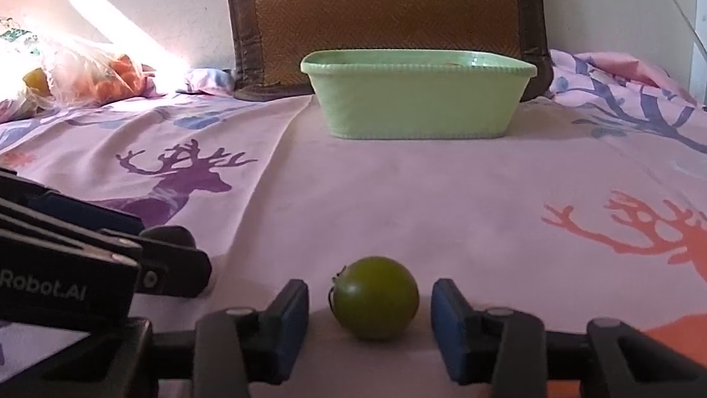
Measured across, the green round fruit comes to 2.5 cm.
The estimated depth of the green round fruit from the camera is 13.5 cm.
